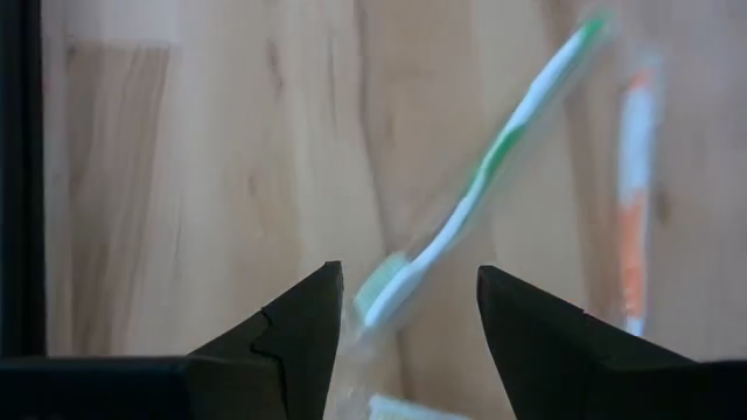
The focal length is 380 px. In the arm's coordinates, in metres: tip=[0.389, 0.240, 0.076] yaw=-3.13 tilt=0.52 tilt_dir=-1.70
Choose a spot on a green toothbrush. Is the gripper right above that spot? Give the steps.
Green toothbrush: pixel (467, 210)
Spot straight below the gripper: (390, 279)
Error right in the picture ≈ 0.036 m
Error up in the picture ≈ 0.031 m
Picture right, in the arm's axes = (cos(yaw), sin(yaw)) = (cos(-3.13), sin(-3.13)) = (-1.000, -0.012)
Picture up, in the arm's axes = (-sin(yaw), cos(yaw)) = (0.012, -1.000)
Move = error right × picture right + error up × picture up = 0.036 × (-1.000, -0.012) + 0.031 × (0.012, -1.000) = (-0.036, -0.031) m
Goal = tip + move = (0.389, 0.240) + (-0.036, -0.031) = (0.353, 0.209) m
Distance to move = √((-0.036)² + (-0.031)²) = 0.048 m
Lined up (within 0.02 m)? 0.048 ≥ 0.02, so no
